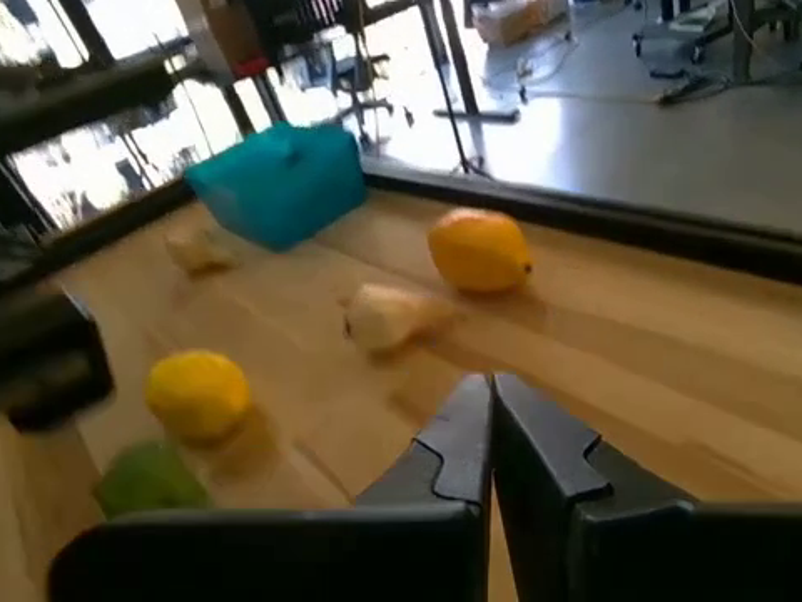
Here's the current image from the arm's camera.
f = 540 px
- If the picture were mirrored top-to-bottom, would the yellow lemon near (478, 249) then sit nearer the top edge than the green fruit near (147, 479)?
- no
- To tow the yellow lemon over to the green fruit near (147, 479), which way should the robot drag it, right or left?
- left
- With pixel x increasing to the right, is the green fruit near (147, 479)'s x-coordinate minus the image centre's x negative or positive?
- negative
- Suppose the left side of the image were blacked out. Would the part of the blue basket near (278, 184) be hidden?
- yes
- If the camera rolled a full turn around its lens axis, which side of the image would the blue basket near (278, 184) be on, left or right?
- left
